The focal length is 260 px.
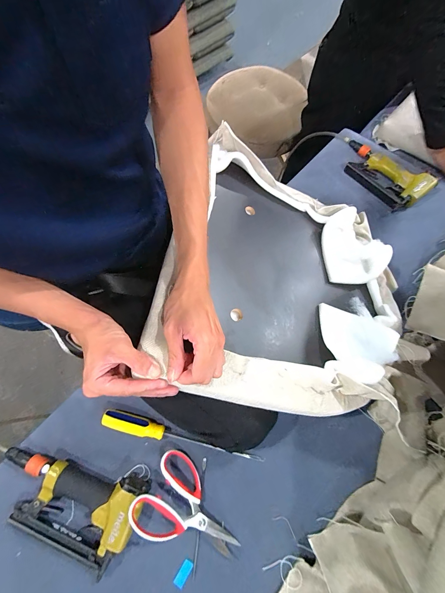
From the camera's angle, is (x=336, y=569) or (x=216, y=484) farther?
(x=216, y=484)

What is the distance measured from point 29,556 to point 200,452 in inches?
12.07

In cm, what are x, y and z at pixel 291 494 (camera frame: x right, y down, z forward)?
(11.9, 34.3, 45.7)

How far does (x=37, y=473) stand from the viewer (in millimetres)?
452

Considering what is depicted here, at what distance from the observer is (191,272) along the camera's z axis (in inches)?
13.10

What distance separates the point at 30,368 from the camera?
125.4 cm

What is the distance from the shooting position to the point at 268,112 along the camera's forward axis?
1.135m

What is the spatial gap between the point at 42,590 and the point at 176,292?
20.54 inches

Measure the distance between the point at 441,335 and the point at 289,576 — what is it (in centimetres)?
47.7

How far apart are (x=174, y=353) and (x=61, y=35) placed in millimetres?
291

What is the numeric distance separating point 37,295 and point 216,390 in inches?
9.79

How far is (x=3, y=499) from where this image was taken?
17.96 inches

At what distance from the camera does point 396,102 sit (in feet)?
2.492

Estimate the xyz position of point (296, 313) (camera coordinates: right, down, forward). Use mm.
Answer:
(127, 30, 454)

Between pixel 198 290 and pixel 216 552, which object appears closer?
pixel 198 290

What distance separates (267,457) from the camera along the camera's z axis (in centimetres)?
48.0

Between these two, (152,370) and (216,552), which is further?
(216,552)

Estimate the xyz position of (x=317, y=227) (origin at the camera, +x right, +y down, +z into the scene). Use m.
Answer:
(0.195, -0.142, 0.544)

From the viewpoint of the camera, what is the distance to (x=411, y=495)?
0.403 m

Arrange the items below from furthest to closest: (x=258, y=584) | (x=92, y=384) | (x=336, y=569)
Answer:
(x=258, y=584) > (x=336, y=569) > (x=92, y=384)

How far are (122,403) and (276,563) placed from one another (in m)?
0.368

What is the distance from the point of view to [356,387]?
387 mm

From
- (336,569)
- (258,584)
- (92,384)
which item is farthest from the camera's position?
(258,584)
